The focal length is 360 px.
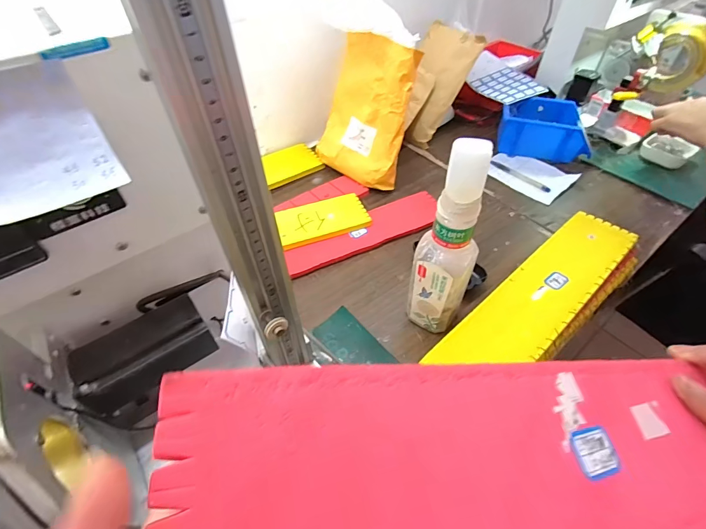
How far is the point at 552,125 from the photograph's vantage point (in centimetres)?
67.0

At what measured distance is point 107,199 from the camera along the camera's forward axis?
25.7 centimetres

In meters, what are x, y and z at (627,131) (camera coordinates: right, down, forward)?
(0.564, -0.274, 0.735)

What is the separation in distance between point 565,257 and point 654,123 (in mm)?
422

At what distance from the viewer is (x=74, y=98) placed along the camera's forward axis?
0.702ft

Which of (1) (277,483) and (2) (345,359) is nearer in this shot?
(1) (277,483)

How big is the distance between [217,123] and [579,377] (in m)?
0.23

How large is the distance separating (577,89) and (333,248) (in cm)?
64.9

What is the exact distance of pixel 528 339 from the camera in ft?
1.25

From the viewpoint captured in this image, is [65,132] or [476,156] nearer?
[65,132]

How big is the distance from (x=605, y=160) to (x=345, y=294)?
610 millimetres

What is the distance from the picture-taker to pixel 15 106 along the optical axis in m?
0.20

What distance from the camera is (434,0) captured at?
2.645ft

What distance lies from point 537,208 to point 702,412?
1.567ft

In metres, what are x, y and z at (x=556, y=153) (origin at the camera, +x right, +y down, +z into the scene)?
(0.400, -0.219, 0.704)

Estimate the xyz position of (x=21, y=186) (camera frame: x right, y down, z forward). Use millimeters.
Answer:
(-195, -46, 210)

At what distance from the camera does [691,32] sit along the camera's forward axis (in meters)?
0.66

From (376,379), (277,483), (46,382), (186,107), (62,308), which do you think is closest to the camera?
(277,483)

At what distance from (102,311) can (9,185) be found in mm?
176

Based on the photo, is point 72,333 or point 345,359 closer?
point 72,333

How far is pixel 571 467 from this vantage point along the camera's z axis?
0.491 ft

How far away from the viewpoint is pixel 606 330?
1199 millimetres

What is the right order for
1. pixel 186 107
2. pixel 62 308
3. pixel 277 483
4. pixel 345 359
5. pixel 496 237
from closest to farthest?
pixel 277 483, pixel 186 107, pixel 62 308, pixel 345 359, pixel 496 237
